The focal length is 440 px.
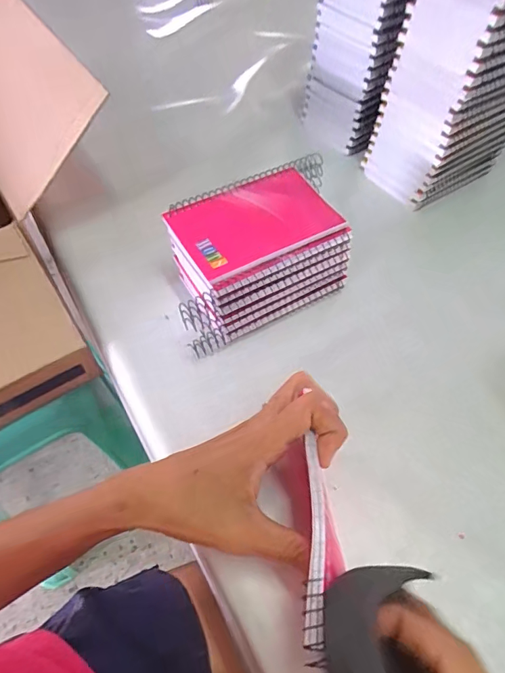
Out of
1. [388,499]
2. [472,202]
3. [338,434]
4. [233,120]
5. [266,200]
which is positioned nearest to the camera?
[338,434]

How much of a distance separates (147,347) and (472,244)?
0.340m

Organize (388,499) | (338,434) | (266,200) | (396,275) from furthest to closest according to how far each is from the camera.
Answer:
1. (396,275)
2. (266,200)
3. (388,499)
4. (338,434)

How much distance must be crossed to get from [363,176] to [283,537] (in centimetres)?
40.6

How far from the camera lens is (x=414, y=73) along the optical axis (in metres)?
0.424

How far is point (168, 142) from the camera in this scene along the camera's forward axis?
0.547m

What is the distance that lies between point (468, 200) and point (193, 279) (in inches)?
12.35

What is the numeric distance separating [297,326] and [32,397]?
1.247 ft

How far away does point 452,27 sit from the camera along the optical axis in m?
0.398

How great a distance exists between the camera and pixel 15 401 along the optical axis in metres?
0.562

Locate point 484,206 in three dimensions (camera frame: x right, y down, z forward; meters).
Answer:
(0.248, -0.139, 0.475)

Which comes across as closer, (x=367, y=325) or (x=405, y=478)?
(x=405, y=478)

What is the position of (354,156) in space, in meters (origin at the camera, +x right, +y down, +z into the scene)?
(0.120, -0.212, 0.523)

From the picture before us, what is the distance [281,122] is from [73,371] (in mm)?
412

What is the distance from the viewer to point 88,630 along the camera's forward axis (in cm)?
40.3

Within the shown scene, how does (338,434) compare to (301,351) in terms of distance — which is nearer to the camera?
(338,434)

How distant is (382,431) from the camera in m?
0.349

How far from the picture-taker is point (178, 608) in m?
0.429

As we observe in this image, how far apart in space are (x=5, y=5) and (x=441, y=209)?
504 millimetres

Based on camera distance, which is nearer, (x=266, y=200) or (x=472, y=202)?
(x=266, y=200)

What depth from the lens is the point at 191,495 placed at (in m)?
0.256

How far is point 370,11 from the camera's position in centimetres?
47.2

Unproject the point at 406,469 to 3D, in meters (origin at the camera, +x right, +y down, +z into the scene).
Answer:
(0.115, 0.099, 0.331)
